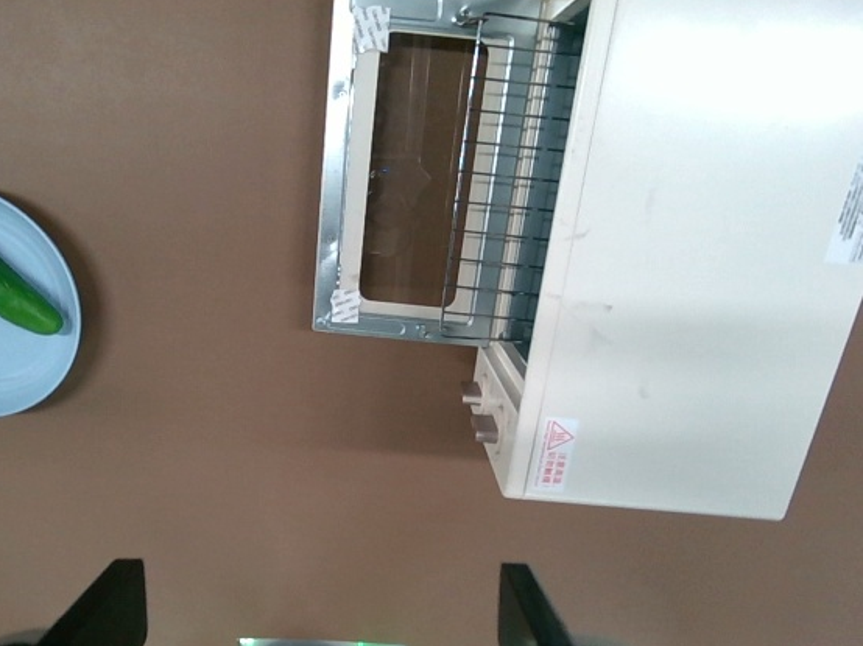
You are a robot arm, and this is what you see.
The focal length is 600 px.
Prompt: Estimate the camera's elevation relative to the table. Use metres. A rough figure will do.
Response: Roughly 0.57 metres

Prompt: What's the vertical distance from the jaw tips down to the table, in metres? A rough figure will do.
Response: Roughly 0.44 metres

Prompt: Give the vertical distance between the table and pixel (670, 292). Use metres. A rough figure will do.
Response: Roughly 0.21 metres

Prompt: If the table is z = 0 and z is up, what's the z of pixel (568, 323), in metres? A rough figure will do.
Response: Roughly 0.21 metres

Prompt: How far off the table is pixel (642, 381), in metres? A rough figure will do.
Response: Roughly 0.21 metres

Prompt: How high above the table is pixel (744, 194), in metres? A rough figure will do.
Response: Roughly 0.21 metres

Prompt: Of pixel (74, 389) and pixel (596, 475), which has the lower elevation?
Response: Pixel (74, 389)

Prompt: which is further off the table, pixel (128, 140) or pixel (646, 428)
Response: Pixel (646, 428)

